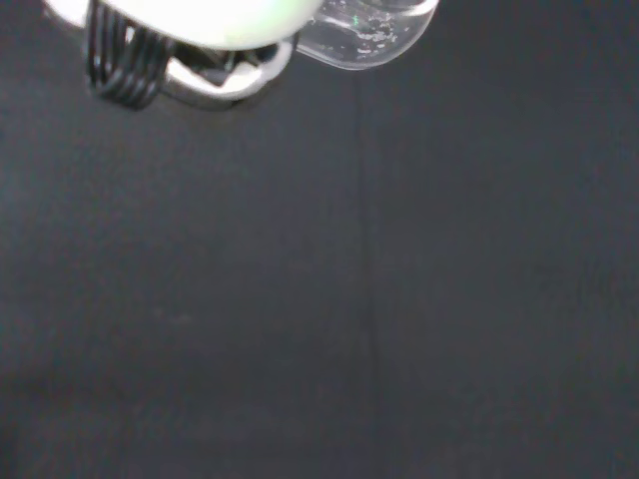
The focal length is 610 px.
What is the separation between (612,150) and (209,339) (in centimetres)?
30.1

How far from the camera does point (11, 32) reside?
0.396m

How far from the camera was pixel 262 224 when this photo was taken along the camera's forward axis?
0.348 metres

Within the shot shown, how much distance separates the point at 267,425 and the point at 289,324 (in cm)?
5.3

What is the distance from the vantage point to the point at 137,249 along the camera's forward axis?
32.8cm

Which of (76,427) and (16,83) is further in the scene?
(16,83)

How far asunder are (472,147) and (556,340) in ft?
0.451

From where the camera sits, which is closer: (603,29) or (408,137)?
(408,137)

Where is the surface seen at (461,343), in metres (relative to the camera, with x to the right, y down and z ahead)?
(0.075, 0.055, 0.327)

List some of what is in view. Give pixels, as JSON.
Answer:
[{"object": "weighing funnel", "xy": [370, 36]}]

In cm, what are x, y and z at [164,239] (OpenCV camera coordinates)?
(-8.6, -0.1, 33.4)

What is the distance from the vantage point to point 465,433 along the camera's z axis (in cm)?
30.2

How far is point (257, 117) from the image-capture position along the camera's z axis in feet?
1.278

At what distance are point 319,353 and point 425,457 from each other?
7.1cm

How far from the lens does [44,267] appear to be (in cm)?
31.4

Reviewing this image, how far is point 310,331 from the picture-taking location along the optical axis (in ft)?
1.042

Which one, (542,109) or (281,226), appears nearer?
(281,226)

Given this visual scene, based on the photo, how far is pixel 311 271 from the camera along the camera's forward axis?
33.6 centimetres
